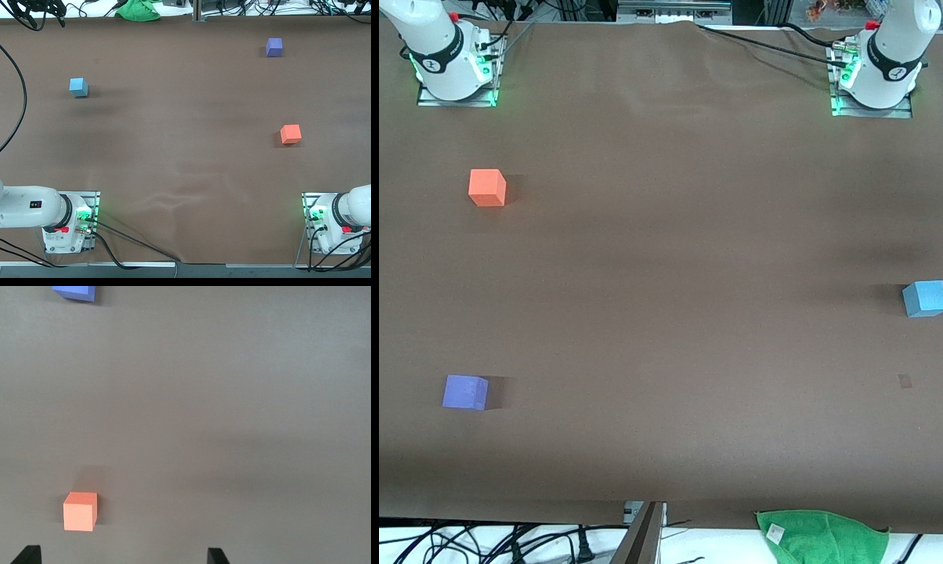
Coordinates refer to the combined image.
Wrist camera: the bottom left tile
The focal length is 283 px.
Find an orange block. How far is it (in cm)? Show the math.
Position in the image: (79, 511)
Opposite edges: (80, 492), (80, 530)
Size in the image = 530 − 492 = 38 px
Actual size ≈ 8.3 cm
Depth = focal length × actual size / size in the image = 283 × 8.3 / 38 = 61.8 cm
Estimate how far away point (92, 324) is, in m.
0.533
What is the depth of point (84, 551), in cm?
68.3
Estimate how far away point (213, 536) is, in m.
0.671
